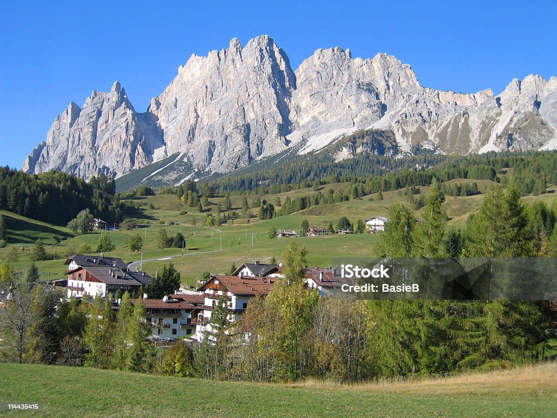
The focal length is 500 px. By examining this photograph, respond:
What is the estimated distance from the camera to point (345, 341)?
138 feet

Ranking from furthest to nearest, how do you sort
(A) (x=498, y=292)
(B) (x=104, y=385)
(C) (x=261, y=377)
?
1. (C) (x=261, y=377)
2. (A) (x=498, y=292)
3. (B) (x=104, y=385)

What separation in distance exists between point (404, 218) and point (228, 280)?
1717 inches

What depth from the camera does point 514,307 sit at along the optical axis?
1261 inches

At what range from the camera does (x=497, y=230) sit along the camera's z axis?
33.2m

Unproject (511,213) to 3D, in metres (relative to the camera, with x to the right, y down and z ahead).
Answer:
(15.47, 0.27, 33.19)

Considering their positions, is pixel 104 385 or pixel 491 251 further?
pixel 491 251

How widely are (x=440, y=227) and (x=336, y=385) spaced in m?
13.6

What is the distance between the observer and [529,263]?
107 ft

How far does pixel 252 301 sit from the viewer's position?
4844cm

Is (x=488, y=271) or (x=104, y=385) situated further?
(x=488, y=271)

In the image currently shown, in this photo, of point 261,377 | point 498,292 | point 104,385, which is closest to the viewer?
point 104,385

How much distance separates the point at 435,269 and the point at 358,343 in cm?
1022

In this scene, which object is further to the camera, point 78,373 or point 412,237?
point 412,237

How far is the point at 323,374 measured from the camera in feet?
133

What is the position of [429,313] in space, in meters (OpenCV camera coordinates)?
(10.39, 7.14, 34.22)

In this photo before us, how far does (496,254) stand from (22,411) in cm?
2828

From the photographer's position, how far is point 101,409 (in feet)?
66.4

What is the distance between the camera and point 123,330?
5494cm

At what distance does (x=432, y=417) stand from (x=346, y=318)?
75.4 ft

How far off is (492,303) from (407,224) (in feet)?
28.1

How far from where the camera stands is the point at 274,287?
4788 cm

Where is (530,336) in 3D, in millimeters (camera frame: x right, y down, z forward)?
(16146, 8169, 31953)
